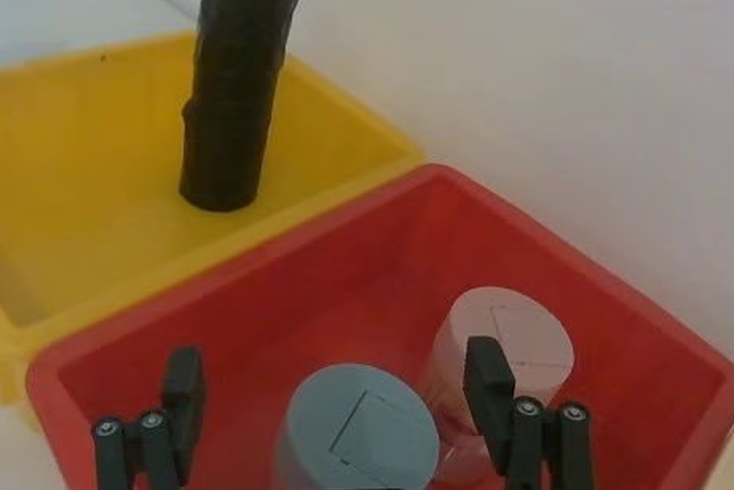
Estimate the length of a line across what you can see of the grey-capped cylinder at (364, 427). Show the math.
Physical span ≈ 4.8 cm
Edge pixels: (283, 427), (436, 427)
Span in the image = 436 - 283 = 153 px
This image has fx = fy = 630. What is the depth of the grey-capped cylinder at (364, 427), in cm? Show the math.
Distance from the camera = focal length × physical span / span in the image = 630 × 4.8 / 153 = 19.8 cm
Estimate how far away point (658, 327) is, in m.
0.273
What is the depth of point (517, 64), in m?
0.364
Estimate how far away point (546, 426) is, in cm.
14.5
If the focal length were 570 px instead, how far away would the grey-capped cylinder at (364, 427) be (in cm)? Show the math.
Distance from the camera = focal length × physical span / span in the image = 570 × 4.8 / 153 = 17.9 cm
